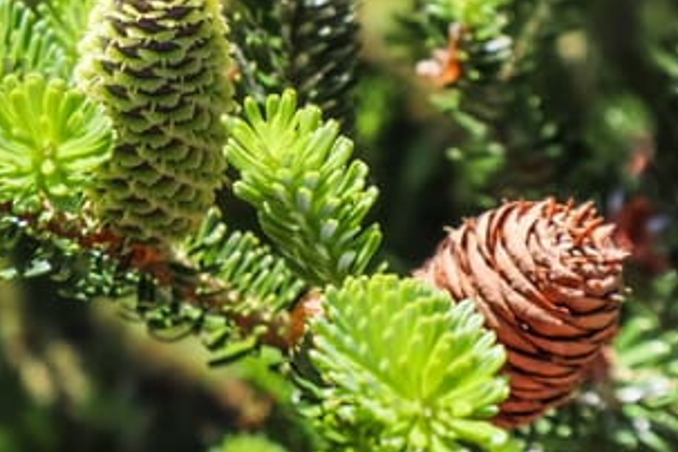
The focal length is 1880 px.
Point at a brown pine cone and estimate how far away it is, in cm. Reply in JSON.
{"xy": [538, 294], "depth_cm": 40.1}
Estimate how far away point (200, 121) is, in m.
0.43
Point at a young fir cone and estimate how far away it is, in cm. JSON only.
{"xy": [157, 95], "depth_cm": 42.1}
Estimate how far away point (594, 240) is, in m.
0.40
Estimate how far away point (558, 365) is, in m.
0.41
